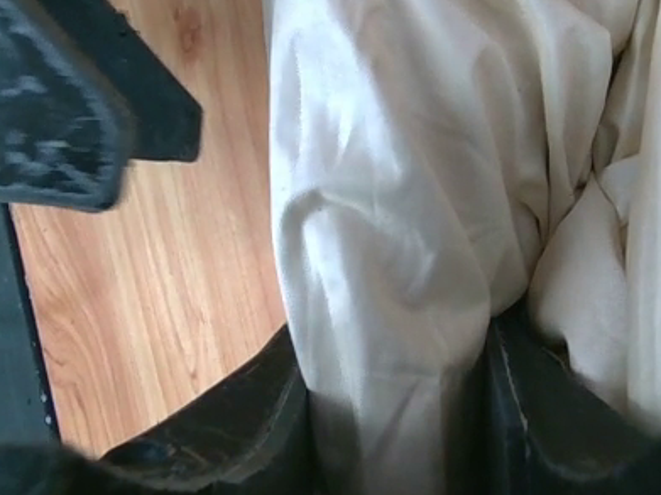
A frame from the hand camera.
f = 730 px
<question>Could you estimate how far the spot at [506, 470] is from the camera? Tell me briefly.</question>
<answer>The depth of the spot at [506, 470] is 75 millimeters.</answer>
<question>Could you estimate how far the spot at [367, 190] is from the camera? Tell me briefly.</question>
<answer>The depth of the spot at [367, 190] is 103 millimeters.</answer>
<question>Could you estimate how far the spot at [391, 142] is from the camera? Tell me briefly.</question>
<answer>The depth of the spot at [391, 142] is 101 millimeters.</answer>
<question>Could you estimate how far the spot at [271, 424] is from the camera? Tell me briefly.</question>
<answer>The depth of the spot at [271, 424] is 84 millimeters.</answer>
